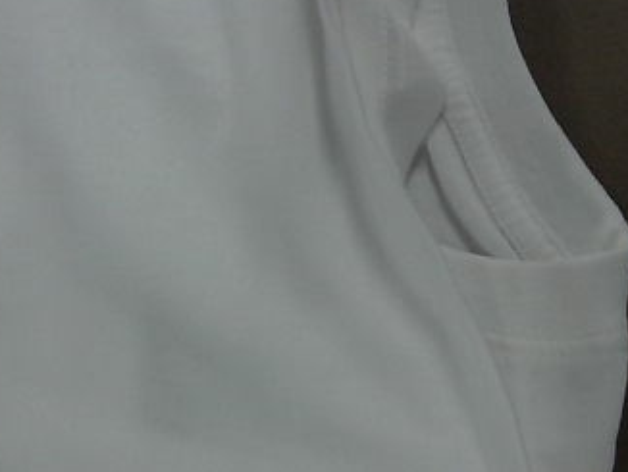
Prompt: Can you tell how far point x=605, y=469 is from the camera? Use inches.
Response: I'd estimate 8.6 inches.

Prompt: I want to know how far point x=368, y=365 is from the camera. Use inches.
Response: Maybe 9.6 inches.

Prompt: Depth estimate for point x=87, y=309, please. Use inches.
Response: I'd say 11.0 inches.

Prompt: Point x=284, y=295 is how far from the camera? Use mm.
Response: It's 256 millimeters away.

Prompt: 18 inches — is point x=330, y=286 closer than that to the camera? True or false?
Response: True.

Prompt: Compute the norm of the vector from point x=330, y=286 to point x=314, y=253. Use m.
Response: Roughly 0.010 meters in a straight line.

